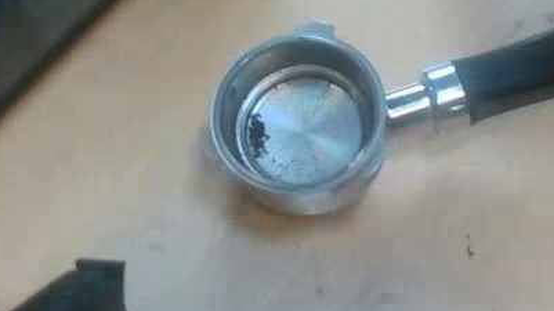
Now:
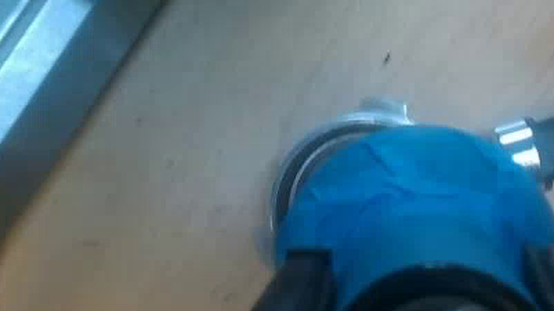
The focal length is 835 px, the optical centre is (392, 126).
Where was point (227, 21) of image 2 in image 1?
[183, 14]
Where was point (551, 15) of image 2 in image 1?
[461, 29]
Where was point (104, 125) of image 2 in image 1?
[64, 83]
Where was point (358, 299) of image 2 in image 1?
moved
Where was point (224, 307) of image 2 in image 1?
[159, 237]
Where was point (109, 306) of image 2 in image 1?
[49, 229]
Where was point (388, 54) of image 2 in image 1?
hidden
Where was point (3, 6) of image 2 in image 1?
out of view
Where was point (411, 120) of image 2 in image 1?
hidden
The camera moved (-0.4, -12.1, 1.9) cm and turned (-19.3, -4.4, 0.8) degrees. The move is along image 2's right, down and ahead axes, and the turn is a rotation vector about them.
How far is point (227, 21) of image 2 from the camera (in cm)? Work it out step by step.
Match in image 1: (183, 14)
Lens distortion: small
Corrected for the turn = (183, 14) rotated by (19.3, 4.4, -0.8) degrees = (228, -291)
Shift in y = -291 − 21 = -312 px
Pixels from centre = -291 − 126 = -417 px
Depth = (focal length × move down − pixels from centre × move ahead) ÷ shift = (835 × (-12.1) − (-417) × 1.9) ÷ (-312) = (-10103.5 − (-792.3)) ÷ (-312) = -9311.2 ÷ (-312) = 29.8 cm
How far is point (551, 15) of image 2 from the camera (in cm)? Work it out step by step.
Match in image 1: (461, 29)
Lens distortion: small
Corrected for the turn = (461, 29) rotated by (19.3, 4.4, -0.8) degrees = (534, -284)
Shift in y = -284 − 15 = -299 px
Pixels from centre = -284 − 126 = -410 px
Depth = (focal length × move down − pixels from centre × move ahead) ÷ shift = (835 × (-12.1) − (-410) × 1.9) ÷ (-299) = (-10103.5 − (-779)) ÷ (-299) = -9324.5 ÷ (-299) = 31.2 cm
